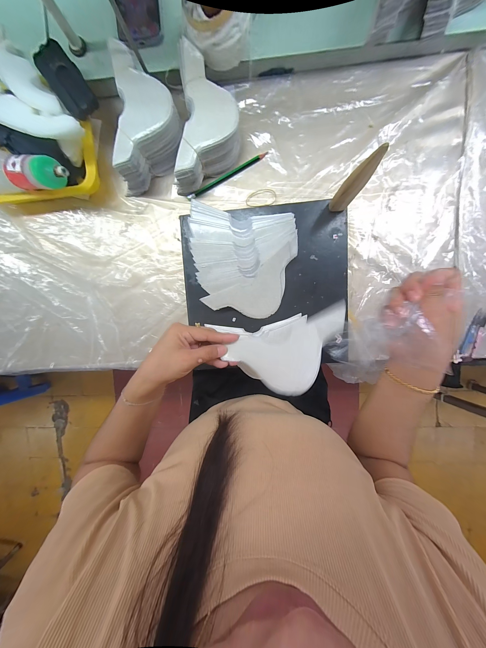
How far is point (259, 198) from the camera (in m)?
0.396
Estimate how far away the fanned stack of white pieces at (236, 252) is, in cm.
37.9
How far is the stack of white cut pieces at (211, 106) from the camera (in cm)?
36.5
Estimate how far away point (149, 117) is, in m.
0.332
